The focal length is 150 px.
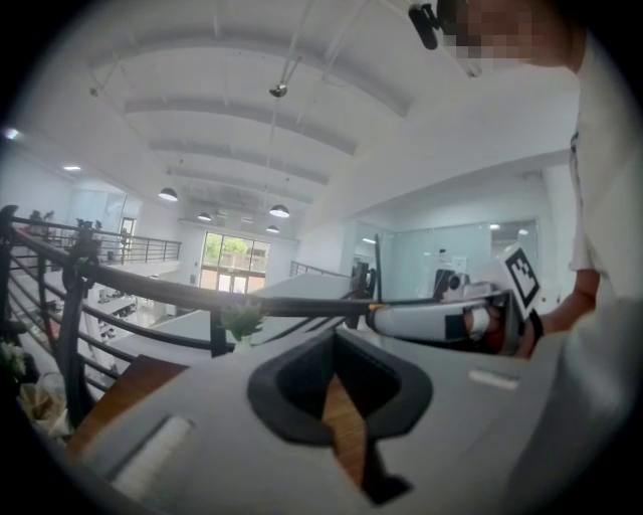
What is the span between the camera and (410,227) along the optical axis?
150.09 inches

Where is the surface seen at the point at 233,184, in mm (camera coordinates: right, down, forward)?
(-3165, -2383, 4339)

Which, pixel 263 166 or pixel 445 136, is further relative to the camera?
pixel 263 166

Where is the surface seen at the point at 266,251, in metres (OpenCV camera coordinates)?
(-2.478, -0.152, 5.876)

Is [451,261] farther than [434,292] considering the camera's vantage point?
Yes

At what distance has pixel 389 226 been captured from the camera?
13.745 ft

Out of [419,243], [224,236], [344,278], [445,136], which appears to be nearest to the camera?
[445,136]

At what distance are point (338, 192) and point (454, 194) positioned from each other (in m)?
2.792

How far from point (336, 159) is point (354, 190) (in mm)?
1281

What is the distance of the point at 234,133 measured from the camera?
8.455 feet

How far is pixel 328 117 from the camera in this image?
2224 mm

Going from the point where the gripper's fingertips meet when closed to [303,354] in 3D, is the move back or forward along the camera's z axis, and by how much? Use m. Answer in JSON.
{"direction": "back", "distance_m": 0.037}

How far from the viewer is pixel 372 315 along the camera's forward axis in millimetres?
133

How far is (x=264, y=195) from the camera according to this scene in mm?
5079

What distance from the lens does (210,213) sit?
17.351 feet

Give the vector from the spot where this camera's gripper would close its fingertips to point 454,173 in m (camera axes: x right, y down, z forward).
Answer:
(1.232, -0.862, 1.019)

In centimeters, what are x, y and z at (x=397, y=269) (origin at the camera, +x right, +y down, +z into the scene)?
(193.6, 37.5, 404.4)

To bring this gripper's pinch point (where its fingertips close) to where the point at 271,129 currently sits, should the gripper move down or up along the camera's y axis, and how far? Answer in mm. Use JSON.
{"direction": "up", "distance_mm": 2048}

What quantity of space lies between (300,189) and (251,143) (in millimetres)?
2188

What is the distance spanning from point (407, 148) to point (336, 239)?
8.300 ft

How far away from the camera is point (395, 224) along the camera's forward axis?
13.951 feet

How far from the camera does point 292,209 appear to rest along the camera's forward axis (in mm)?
6026

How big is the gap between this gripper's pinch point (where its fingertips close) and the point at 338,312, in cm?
63.2

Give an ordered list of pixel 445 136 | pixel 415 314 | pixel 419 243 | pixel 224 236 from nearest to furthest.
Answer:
1. pixel 415 314
2. pixel 445 136
3. pixel 419 243
4. pixel 224 236

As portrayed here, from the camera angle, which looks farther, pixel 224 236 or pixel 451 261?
pixel 224 236

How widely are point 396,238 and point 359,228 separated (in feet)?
4.268

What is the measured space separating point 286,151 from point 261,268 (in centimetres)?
432.8
